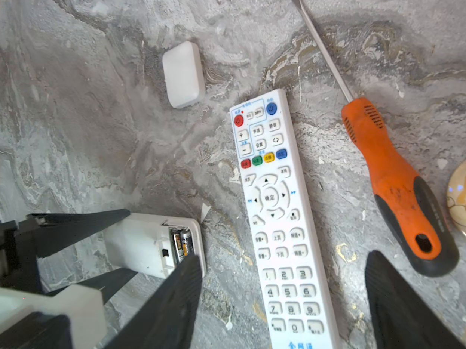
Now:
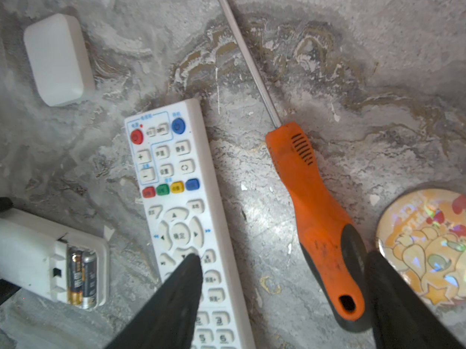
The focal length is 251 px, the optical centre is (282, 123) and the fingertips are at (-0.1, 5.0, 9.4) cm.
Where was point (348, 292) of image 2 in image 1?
[423, 232]
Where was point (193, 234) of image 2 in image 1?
[281, 196]
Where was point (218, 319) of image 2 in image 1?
[302, 273]
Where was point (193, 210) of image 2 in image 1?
[281, 175]
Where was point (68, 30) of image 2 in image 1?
[192, 51]
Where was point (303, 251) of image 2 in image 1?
[378, 203]
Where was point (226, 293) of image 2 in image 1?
[308, 249]
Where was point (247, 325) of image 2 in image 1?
[326, 286]
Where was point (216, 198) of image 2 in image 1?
[299, 168]
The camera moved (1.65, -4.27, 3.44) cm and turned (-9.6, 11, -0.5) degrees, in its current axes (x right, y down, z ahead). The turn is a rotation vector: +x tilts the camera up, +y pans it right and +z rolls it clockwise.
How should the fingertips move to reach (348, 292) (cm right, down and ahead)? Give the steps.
Match in image 1: (423, 232)
Lens distortion: small
Without the rotation = (423, 232) rotated by (9.6, -11, 0.5) degrees = (359, 179)
Disparity in y = 179 - 292 = -113 px
Pixels from centre = 179 - 123 = 56 px
Depth = (focal length * move down - pixels from centre * move ahead) / disparity = (251 * (-4.27) - 56 * 3.44) / (-113) = (-1071.77 - 192.64) / (-113) = -1264.41 / (-113) = 11.2 cm
Right of the camera ~ 3.0 cm
Down from the camera ~ 7.1 cm
Offset = (right, down, depth) - fingertips = (3.0, 7.1, 11.2) - (-0.1, 5.0, 9.4) = (3.1, 2.1, 1.8) cm
Is that point where the fingertips would close? no
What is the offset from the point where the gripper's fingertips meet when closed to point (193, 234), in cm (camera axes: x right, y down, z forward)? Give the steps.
Match in image 1: (281, 196)
Lens distortion: small
Without the rotation = (281, 196) rotated by (9.6, -11, 0.5) degrees = (232, 153)
Disparity in y = 153 - 234 = -81 px
Pixels from centre = 153 - 123 = 30 px
Depth = (focal length * move down - pixels from centre * move ahead) / disparity = (251 * (-4.27) - 30 * 3.44) / (-81) = (-1071.77 - 103.2) / (-81) = -1174.97 / (-81) = 14.5 cm
Right of the camera ~ -5.1 cm
Down from the camera ~ 6.0 cm
Offset = (right, down, depth) - fingertips = (-5.1, 6.0, 14.5) - (-0.1, 5.0, 9.4) = (-5.0, 1.0, 5.1) cm
Is that point where the fingertips would close? no
